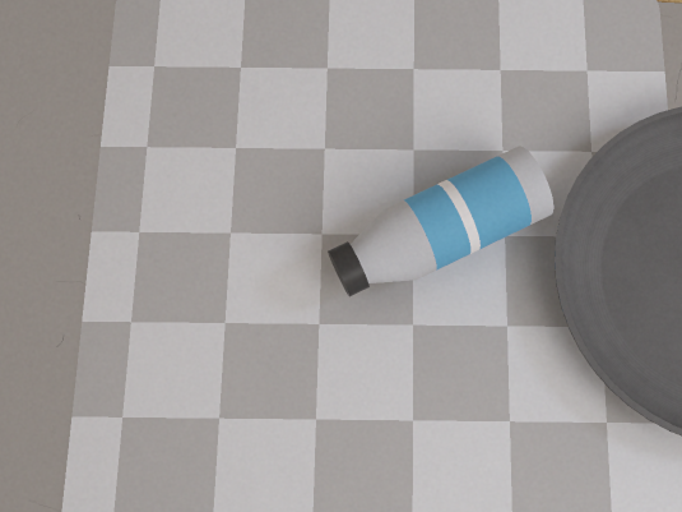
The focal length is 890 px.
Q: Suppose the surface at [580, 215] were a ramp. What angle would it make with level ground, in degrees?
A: 31
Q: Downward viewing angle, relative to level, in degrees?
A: 74
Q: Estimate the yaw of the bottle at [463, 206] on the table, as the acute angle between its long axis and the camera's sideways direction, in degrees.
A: 25
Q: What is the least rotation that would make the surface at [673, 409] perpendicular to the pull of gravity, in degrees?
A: 26
